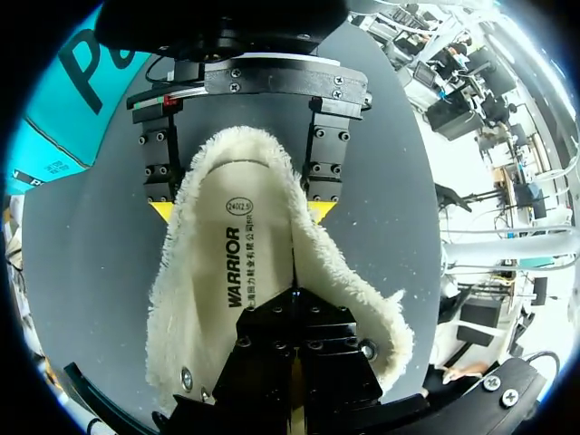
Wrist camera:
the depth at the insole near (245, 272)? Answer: 11.6 cm
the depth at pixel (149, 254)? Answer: 11.5 cm
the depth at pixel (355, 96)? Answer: 7.6 cm
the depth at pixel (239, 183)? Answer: 11.8 cm
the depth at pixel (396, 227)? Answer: 18.7 cm
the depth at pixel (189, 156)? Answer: 13.2 cm
